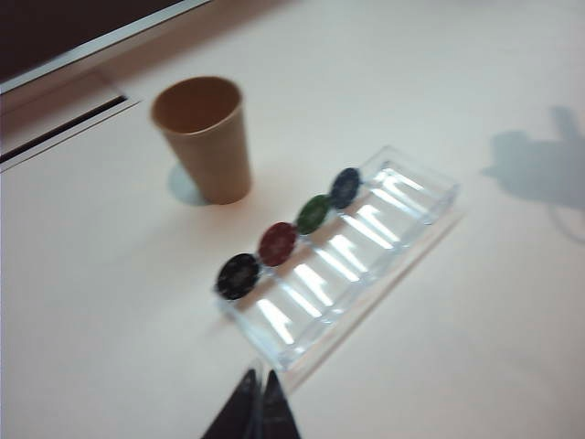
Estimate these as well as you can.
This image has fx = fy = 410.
Which of the cup or the chip at (x=239, y=275) leaves more empty space between itself and the bottom of the image?
A. the chip
B. the cup
B
Suppose the picture is drawn on a screen starting at its top row. Which shows up first, the cup or the chip at (x=239, y=275)?
A. the chip
B. the cup
B
